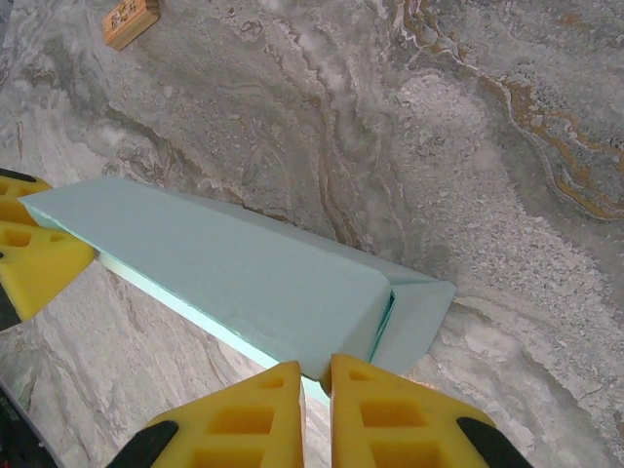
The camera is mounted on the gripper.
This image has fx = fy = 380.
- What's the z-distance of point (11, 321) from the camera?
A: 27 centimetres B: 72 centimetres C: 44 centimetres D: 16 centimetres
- D
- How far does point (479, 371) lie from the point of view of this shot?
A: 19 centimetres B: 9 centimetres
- A
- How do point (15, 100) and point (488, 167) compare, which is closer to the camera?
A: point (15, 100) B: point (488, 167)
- B
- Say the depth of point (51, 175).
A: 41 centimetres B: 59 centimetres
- A
